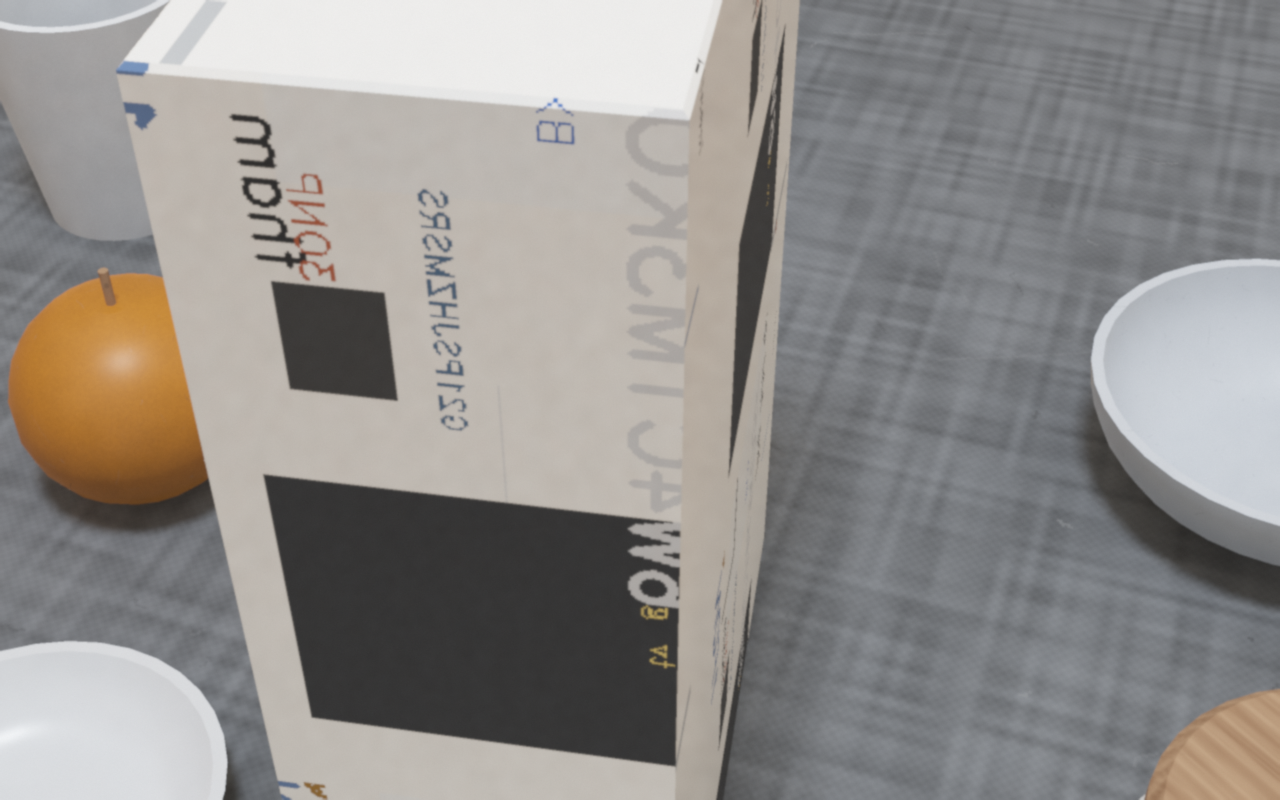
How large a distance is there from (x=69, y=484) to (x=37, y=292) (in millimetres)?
115

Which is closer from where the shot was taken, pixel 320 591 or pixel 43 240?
pixel 320 591

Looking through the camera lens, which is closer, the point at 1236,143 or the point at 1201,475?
the point at 1201,475

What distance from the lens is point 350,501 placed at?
218mm

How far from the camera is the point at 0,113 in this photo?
1.989ft

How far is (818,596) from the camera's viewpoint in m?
0.430

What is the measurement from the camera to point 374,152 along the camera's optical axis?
182 mm

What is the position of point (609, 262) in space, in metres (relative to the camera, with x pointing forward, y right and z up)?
(0.187, -0.003, 0.015)

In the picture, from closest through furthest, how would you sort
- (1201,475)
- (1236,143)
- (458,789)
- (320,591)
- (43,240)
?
(320,591) < (458,789) < (1201,475) < (43,240) < (1236,143)

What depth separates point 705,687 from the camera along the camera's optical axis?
0.940 feet

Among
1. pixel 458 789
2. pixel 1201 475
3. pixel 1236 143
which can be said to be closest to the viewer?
pixel 458 789

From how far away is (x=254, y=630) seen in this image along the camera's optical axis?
0.239m

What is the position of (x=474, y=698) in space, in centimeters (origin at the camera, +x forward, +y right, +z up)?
(24.0, -2.3, -4.2)

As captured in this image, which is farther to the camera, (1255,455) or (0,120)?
(0,120)

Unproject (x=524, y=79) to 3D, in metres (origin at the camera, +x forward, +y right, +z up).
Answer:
(0.178, -0.012, 0.033)

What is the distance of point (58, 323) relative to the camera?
427mm

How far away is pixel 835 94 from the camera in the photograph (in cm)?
61.6

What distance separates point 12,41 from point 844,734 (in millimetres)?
306

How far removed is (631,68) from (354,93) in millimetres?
29

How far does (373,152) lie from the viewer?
0.598 feet

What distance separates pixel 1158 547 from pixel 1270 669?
0.147ft

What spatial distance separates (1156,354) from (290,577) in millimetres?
316

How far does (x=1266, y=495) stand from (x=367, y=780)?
0.939 ft
